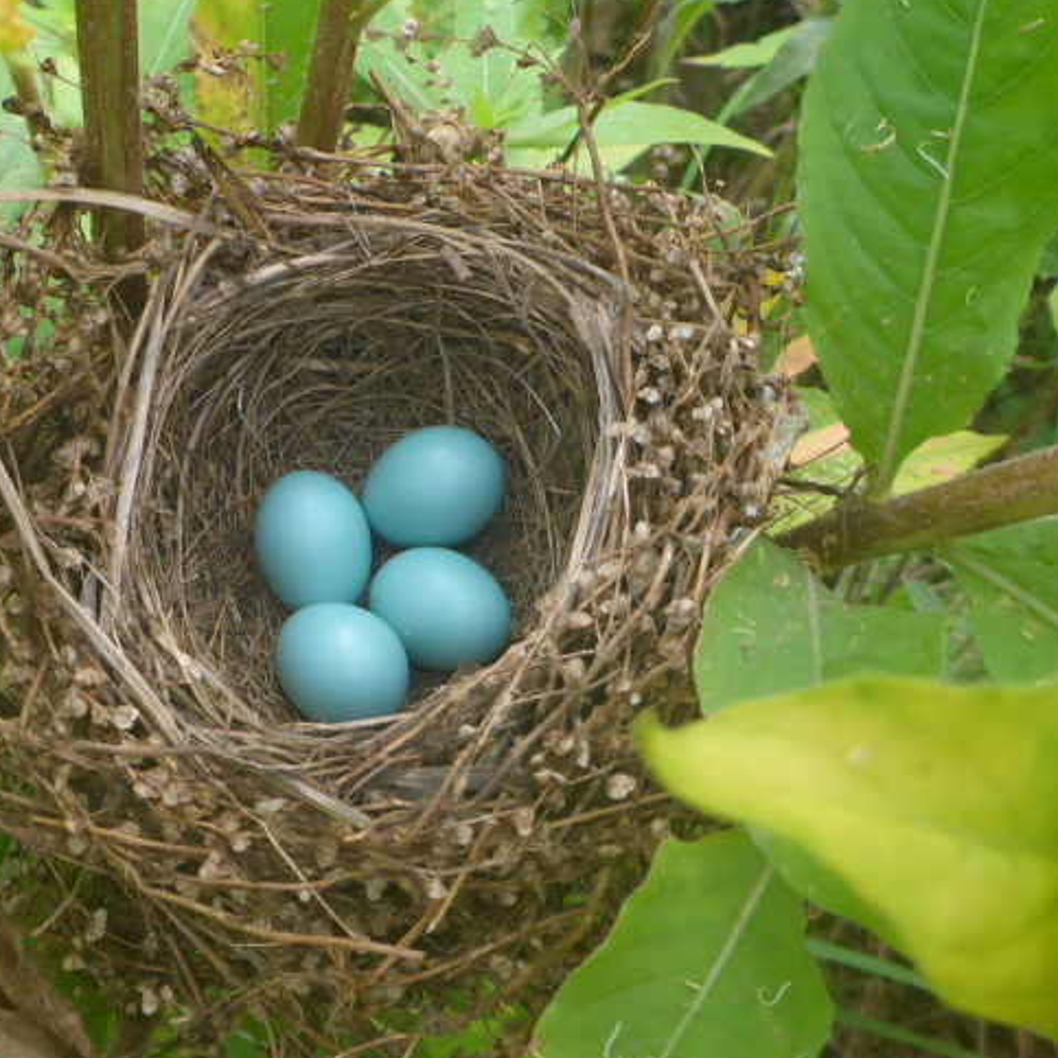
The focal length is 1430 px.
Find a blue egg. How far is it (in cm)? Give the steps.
Pixel: (340, 664)
Edge pixels: (277, 638), (408, 693)
Size in pixels = sqrt((408 - 277)**2 + (693 - 638)**2) = 142 px
True size ~ 2.4 cm
Depth = focal length * true size / size in pixels = 1430 * 2.4 / 142 = 24.2 cm
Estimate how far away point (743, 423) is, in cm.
19.2
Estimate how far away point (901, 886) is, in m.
0.09
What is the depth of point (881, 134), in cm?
16.2
